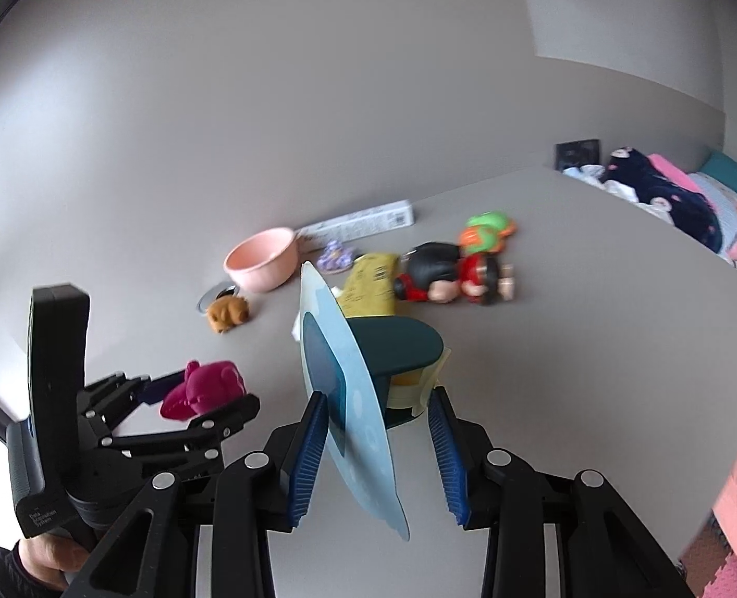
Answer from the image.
the spot at column 606, row 169 observed depth ... 523 millimeters.
camera range to the spot at column 509, row 265 ... 305 millimeters.
range the spot at column 358, row 423 to the spot at column 429, row 223 ... 347 millimeters.
point-to-point distance the spot at column 336, row 176–the spot at column 509, row 265 ... 252 millimeters.
distance from camera to the spot at column 315, row 511 ... 165 millimeters.
the spot at column 429, row 223 distance from lens ... 405 millimeters.
the spot at column 289, row 473 to the spot at column 606, row 169 dist ... 786 millimeters.
